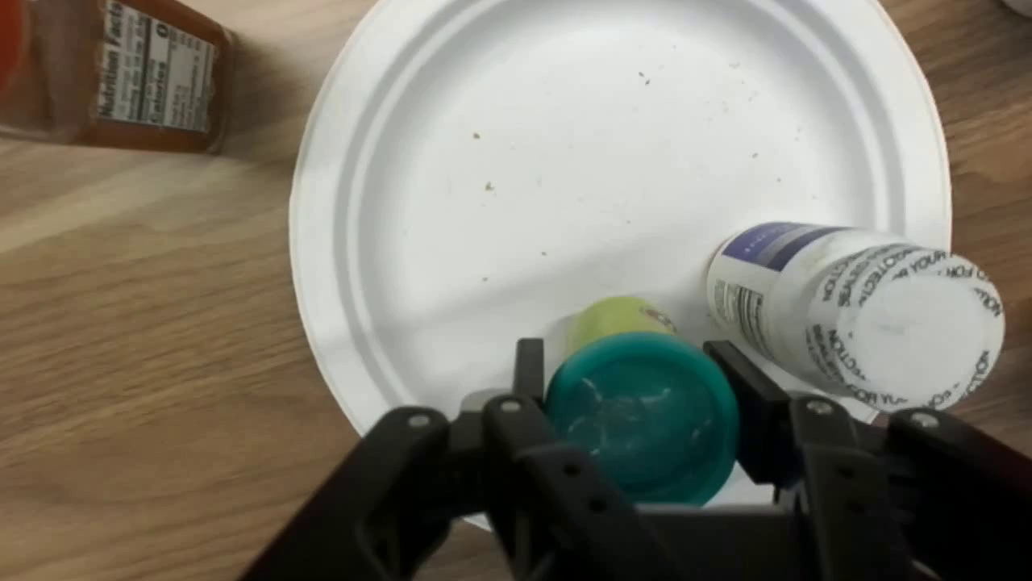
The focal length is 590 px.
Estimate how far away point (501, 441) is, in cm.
11.2
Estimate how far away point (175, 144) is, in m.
0.174
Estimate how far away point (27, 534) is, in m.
0.230
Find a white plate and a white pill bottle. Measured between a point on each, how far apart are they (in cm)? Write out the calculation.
White plate: at (524, 177), depth ≈ 20.7 cm
White pill bottle: at (794, 283), depth ≈ 15.4 cm
Offset across the image ≈ 8.0 cm
Depth offset = 20.7 - 15.4 = 5.3 cm
Straight-line distance = √(offset across the image² + depth offset²) = √(8.0² + 5.3²) = 9.6 cm
